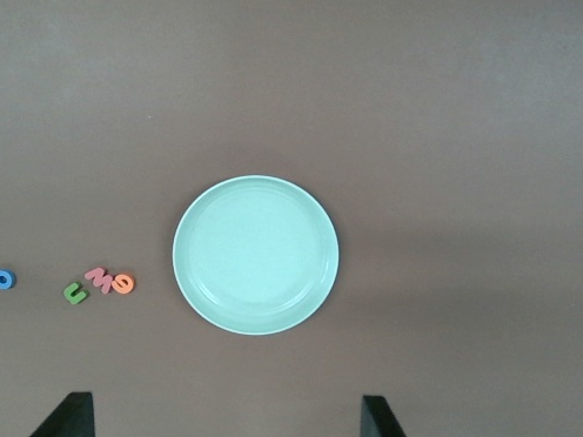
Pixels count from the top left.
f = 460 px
**Question:** What's the camera's distance to the point at (x=413, y=188)?
**Answer:** 22.0 inches

**Question:** How far off is the green plate at (x=255, y=254) from whoever took this picture?
**Answer:** 22.1 inches

**Question:** please estimate depth for the point at (x=455, y=311)
**Answer:** 23.3 inches

**Question:** How far apart, point to point, are the point at (x=259, y=295) and the green plate at (x=255, y=254)?
**Answer:** 2.1 inches

**Question:** Is the point at (x=423, y=423) less than 10 inches away from where the picture was taken?
**Answer:** no

**Question:** how far away is the point at (x=437, y=167) from the camera in this shot
**Answer:** 21.8 inches

**Question:** how far away is the point at (x=259, y=295) from the camera in this shot
**Answer:** 22.5 inches

**Question:** If I'm looking through this camera, how far away is the point at (x=187, y=94)?
**Answer:** 20.6 inches

